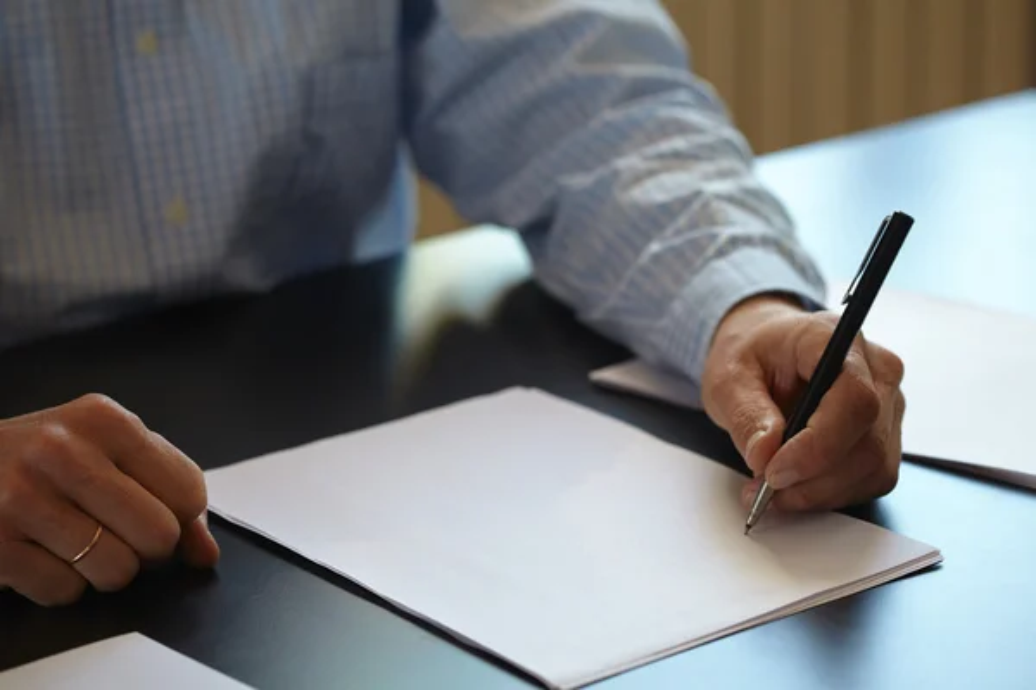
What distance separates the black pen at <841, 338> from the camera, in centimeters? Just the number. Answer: 99.1
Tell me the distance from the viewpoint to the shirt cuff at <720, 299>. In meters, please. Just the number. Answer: 1.127
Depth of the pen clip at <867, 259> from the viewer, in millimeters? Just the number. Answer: 990
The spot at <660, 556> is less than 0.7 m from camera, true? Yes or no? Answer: No.
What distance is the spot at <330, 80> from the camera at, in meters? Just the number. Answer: 1.327
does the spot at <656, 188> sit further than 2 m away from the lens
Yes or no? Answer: No.
